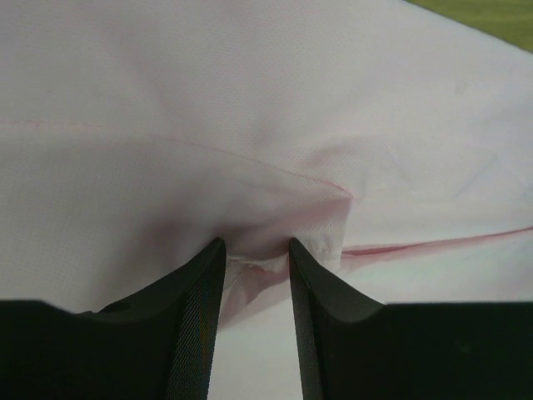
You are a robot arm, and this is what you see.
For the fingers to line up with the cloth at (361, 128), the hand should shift 5.3 cm to the right.
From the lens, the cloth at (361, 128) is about 16.3 cm away.
